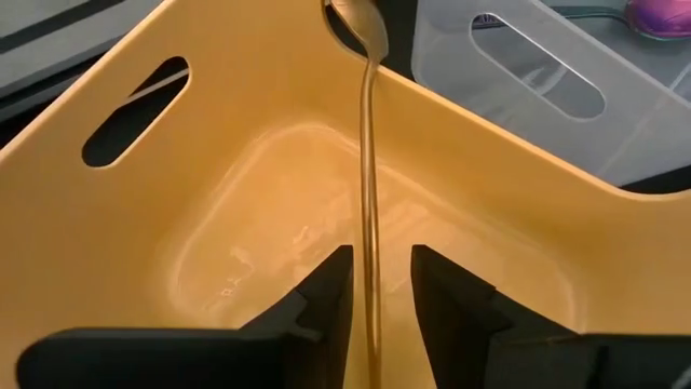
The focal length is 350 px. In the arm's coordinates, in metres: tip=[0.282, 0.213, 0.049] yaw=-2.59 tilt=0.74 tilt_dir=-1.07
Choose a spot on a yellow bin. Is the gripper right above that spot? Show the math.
Yellow bin: pixel (147, 241)
Where the gripper would land: (367, 281)
Gap right in the picture ~ -0.090 m
Gap up in the picture ~ 0.013 m
Picture right, in the arm's axes = (cos(yaw), sin(yaw)) = (cos(-2.59), sin(-2.59)) = (-0.852, -0.524)
Picture up, in the arm's axes = (-sin(yaw), cos(yaw)) = (0.524, -0.852)
Move = gap right * picture right + gap up * picture up = -0.090 * (-0.852, -0.524) + 0.013 * (0.524, -0.852) = (0.083, 0.036) m
New position = tip + move = (0.282, 0.213) + (0.083, 0.036) = (0.365, 0.249) m
Length of the move = sqrt(0.083**2 + 0.036**2) = 0.090 m
Lined up (within 0.02 m)? 0.090 >= 0.02, so no
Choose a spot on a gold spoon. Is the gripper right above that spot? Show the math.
Gold spoon: pixel (368, 21)
Where the gripper would land: (367, 281)
Gap right in the picture ~ -0.003 m
Gap up in the picture ~ 0.084 m
Picture right, in the arm's axes = (cos(yaw), sin(yaw)) = (cos(-2.59), sin(-2.59)) = (-0.852, -0.524)
Picture up, in the arm's axes = (-sin(yaw), cos(yaw)) = (0.524, -0.852)
Move = gap right * picture right + gap up * picture up = -0.003 * (-0.852, -0.524) + 0.084 * (0.524, -0.852) = (0.047, -0.070) m
New position = tip + move = (0.282, 0.213) + (0.047, -0.070) = (0.329, 0.143) m
Length of the move = sqrt(0.047**2 + (-0.070)**2) = 0.084 m
Lined up (within 0.02 m)? 0.084 >= 0.02, so no
